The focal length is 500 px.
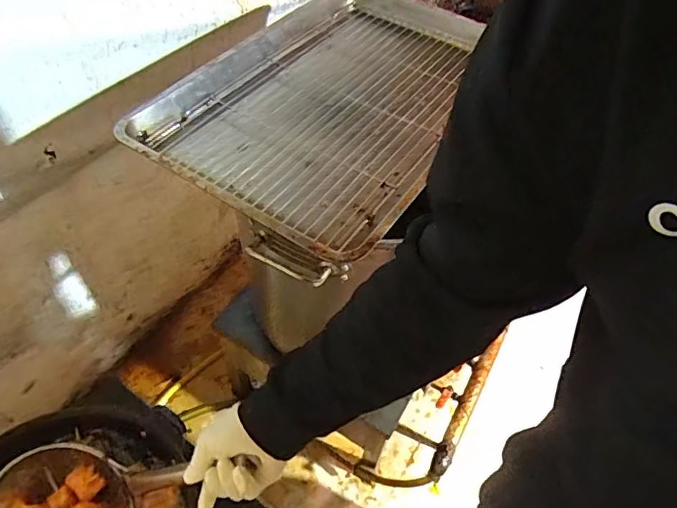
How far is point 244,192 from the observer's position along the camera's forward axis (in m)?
0.649

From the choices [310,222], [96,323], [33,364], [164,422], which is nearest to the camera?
[310,222]

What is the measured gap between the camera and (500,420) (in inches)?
50.04

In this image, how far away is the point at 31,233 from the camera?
0.972 m

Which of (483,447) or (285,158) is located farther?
(483,447)

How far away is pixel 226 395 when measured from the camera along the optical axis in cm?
137.4

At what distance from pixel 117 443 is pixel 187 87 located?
0.580 meters

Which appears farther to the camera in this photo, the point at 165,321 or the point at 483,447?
the point at 165,321

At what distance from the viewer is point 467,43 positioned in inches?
35.07

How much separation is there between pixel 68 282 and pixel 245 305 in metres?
0.405

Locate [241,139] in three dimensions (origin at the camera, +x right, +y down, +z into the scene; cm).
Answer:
(-14.3, -16.8, 72.9)

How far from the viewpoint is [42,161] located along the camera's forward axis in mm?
878

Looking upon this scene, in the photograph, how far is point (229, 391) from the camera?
137.8cm

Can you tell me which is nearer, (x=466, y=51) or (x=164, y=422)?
(x=164, y=422)

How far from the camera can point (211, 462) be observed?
0.550 m

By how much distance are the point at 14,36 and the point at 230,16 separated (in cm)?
43.0

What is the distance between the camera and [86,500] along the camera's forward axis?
29.30 inches

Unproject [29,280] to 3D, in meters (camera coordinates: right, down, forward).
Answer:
(-0.639, 0.054, 1.034)

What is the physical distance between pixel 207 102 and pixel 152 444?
56.1cm

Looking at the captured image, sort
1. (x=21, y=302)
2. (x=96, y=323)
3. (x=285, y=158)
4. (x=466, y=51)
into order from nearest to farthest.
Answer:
(x=285, y=158) < (x=466, y=51) < (x=21, y=302) < (x=96, y=323)

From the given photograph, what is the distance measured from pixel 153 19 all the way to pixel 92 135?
24.5cm

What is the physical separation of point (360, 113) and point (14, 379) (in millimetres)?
978

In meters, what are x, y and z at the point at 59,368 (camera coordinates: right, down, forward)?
(-0.681, 0.278, 1.226)
